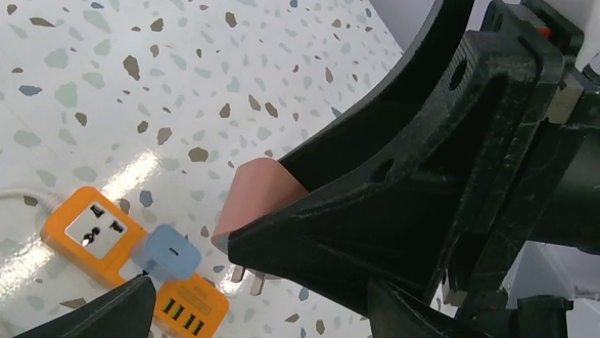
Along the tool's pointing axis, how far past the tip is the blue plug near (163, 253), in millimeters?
92

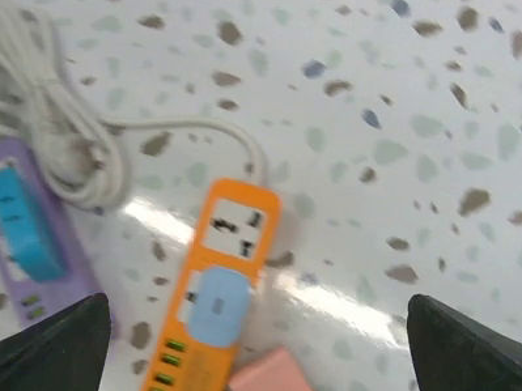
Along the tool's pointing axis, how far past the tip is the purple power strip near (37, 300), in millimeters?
105

